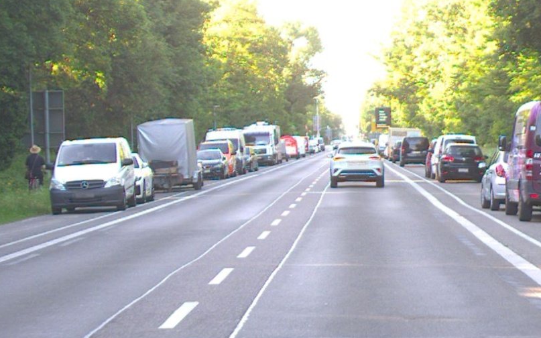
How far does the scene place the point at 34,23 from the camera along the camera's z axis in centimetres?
7585

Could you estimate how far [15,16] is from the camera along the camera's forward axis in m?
75.7

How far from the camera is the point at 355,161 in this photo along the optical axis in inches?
2997

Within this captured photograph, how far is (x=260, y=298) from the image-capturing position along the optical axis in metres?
22.4

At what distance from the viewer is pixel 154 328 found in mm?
18874

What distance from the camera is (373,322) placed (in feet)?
63.4

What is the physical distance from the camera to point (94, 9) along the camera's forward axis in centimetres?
7825

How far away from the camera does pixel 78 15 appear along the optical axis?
7724cm

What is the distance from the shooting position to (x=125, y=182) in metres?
58.2
